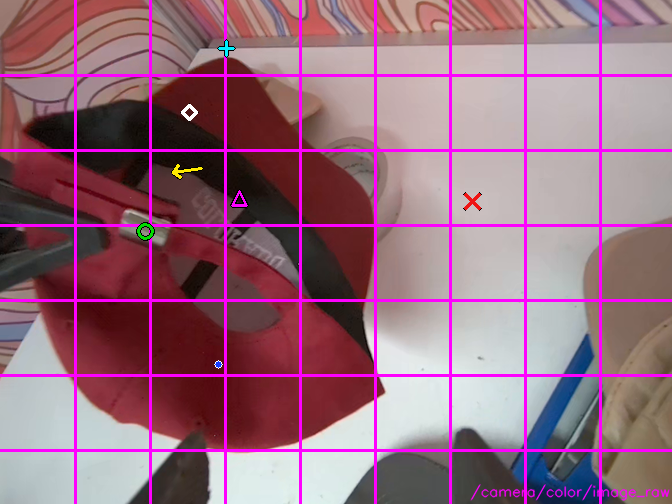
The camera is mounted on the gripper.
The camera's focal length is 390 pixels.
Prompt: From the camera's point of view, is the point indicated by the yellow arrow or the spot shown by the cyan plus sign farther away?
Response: Farther: the spot shown by the cyan plus sign

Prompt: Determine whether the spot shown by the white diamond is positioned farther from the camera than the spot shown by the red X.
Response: No

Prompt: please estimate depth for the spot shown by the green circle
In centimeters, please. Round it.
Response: Approximately 19 centimeters.

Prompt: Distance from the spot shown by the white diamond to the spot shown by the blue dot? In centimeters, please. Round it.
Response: Close to 14 centimeters.

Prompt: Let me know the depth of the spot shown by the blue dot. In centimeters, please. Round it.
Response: The depth is 22 centimeters.

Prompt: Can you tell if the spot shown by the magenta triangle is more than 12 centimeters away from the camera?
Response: Yes

